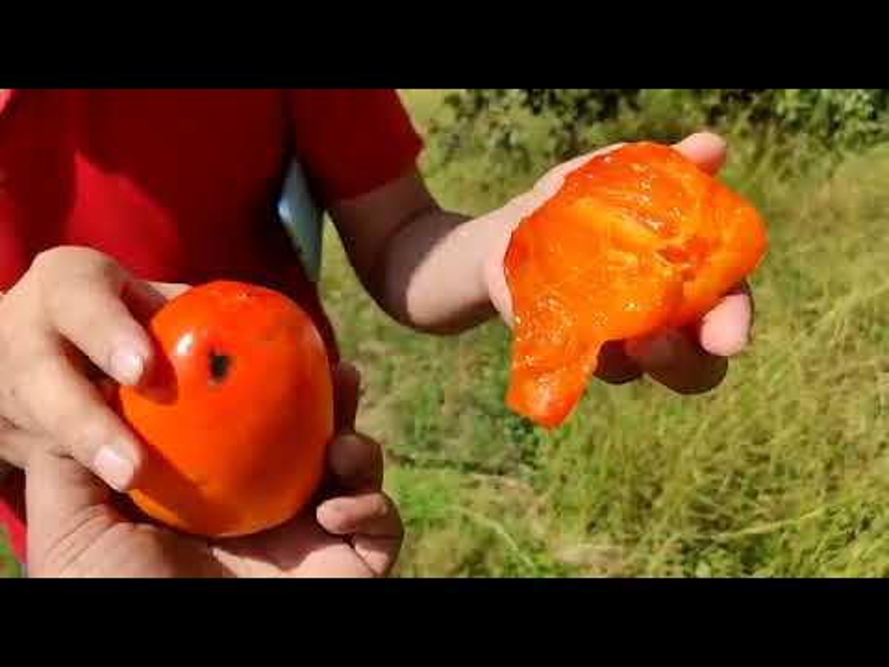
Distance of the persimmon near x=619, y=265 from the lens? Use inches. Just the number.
27.6
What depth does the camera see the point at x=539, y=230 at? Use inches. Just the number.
28.1
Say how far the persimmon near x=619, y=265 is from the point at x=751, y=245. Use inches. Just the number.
1.9
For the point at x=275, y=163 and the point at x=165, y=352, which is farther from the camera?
point at x=275, y=163
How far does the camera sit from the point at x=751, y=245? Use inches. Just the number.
27.0
